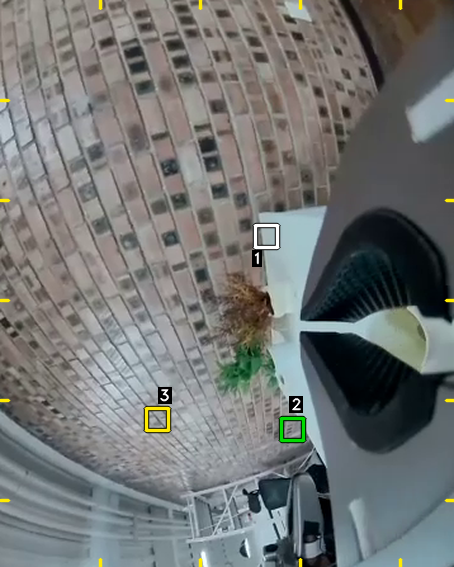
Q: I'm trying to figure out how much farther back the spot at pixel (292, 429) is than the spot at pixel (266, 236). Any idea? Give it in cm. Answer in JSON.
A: {"result_cm": 67.9}
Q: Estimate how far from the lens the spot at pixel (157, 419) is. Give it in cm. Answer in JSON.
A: {"result_cm": 82.8}
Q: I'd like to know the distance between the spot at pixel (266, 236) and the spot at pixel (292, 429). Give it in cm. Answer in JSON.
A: {"result_cm": 158.2}
